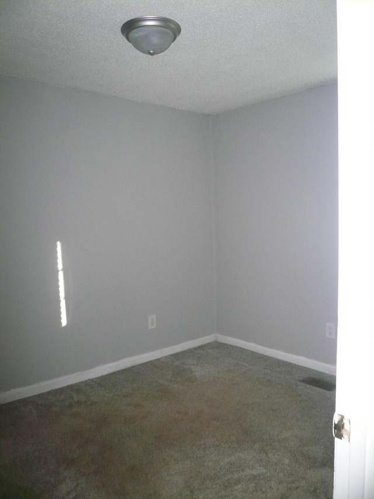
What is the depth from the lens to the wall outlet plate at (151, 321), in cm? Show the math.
Opposite edges: (151, 314), (152, 329)
Physical size parallel to the image plane ≈ 13.1 cm
Apparent size = sqrt((152 - 151)^2 + (329 - 314)^2) = 15 px
Focal length ≈ 420 px
Distance from the camera = focal length * physical size / apparent size = 420 * 13.1 / 15 = 366.8 cm
